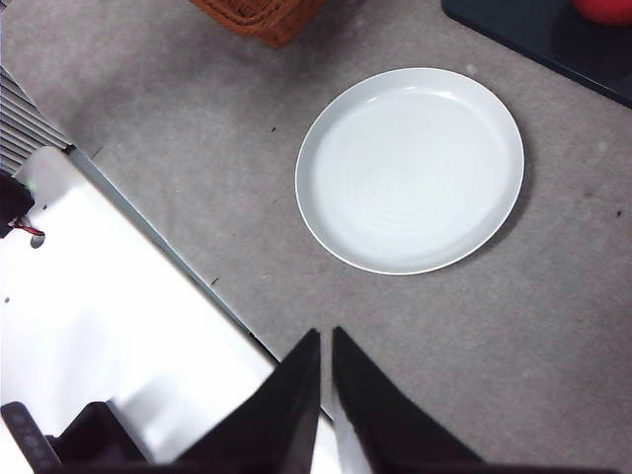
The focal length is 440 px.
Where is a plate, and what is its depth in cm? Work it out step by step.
Location: (411, 162)
Opposite edges: (295, 171), (522, 171)
Size in pixels = 522 - 295 = 227 px
Actual size ≈ 18.6 cm
Depth = focal length * actual size / size in pixels = 440 * 18.6 / 227 = 36.1 cm
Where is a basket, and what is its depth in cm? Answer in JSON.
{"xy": [271, 20], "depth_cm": 39.6}
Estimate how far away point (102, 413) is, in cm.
38.9
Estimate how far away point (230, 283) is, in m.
0.400
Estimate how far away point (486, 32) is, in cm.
39.4
